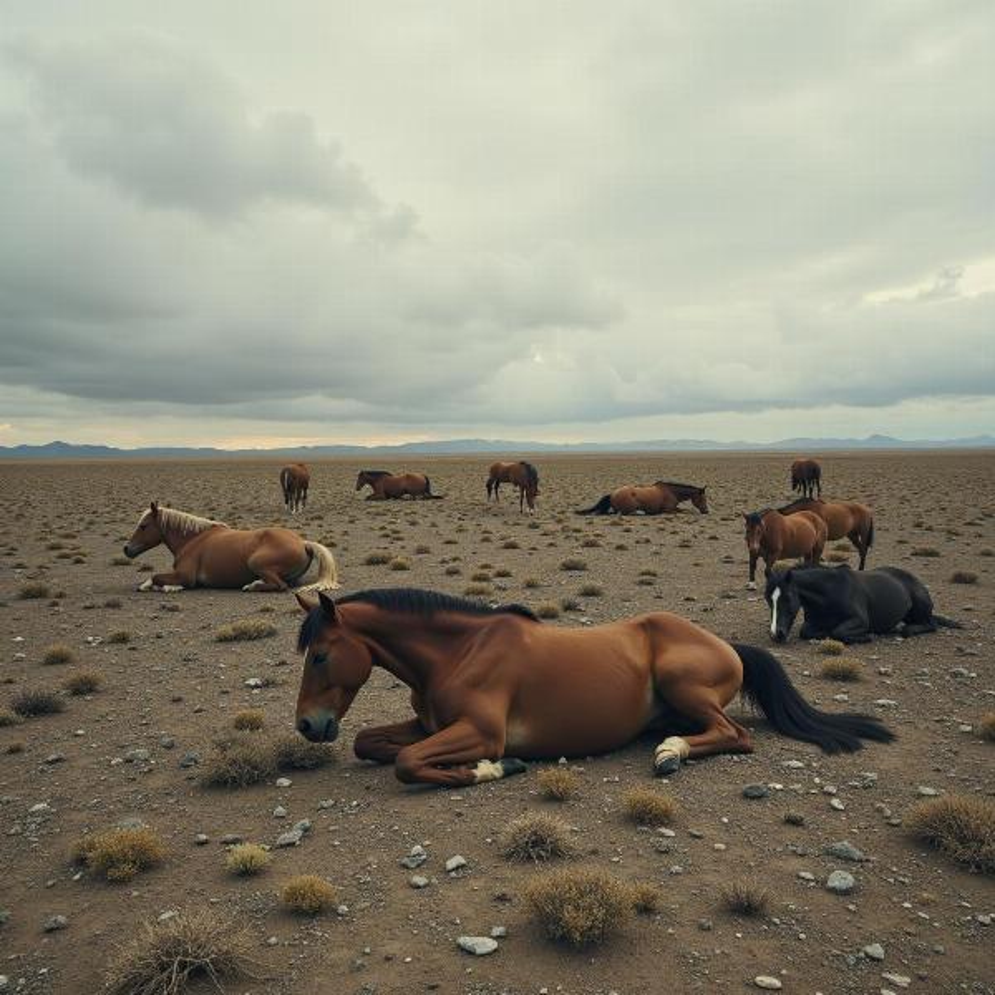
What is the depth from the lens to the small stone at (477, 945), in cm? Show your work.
Edges: (456, 945), (498, 946)
Physical span parallel to the image plane ≈ 24.2 cm
Span in pixels = sqrt((498 - 456)^2 + (946 - 945)^2) = 42 px
Focal length ≈ 680 px
Distance from the camera = focal length * physical span / span in pixels = 680 * 24.2 / 42 = 391.8 cm
